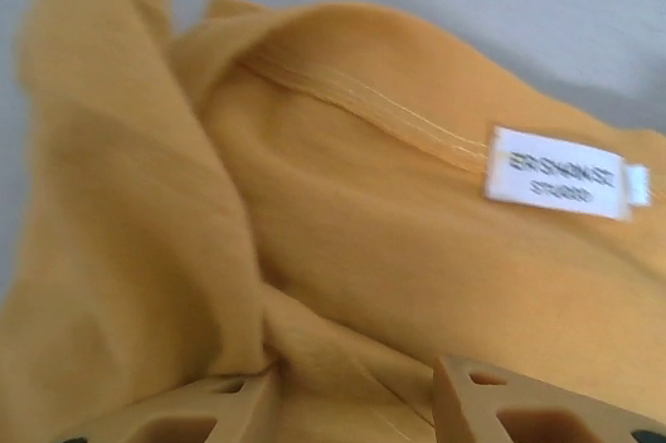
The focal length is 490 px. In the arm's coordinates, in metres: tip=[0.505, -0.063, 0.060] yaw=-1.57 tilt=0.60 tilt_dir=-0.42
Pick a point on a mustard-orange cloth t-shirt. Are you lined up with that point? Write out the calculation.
Mustard-orange cloth t-shirt: at (366, 242)
Going straight down, the gripper lands at: (349, 374)
Error right in the image ≈ 0.005 m
Error up in the image ≈ 0.026 m
Image right, in the arm's axes = (cos(yaw), sin(yaw)) = (cos(-1.57), sin(-1.57)) = (0.001, -1.000)
Image up, in the arm's axes = (-sin(yaw), cos(yaw)) = (1.000, 0.001)
Move = error right × image right + error up × image up = 0.005 × (0.001, -1.000) + 0.026 × (1.000, 0.001) = (0.026, -0.005) m
New position = tip + move = (0.505, -0.063) + (0.026, -0.005) = (0.531, -0.068) m
Distance to move = √(0.026² + (-0.005)²) = 0.026 m
Lined up (within 0.02 m)? 0.026 ≥ 0.02, so no
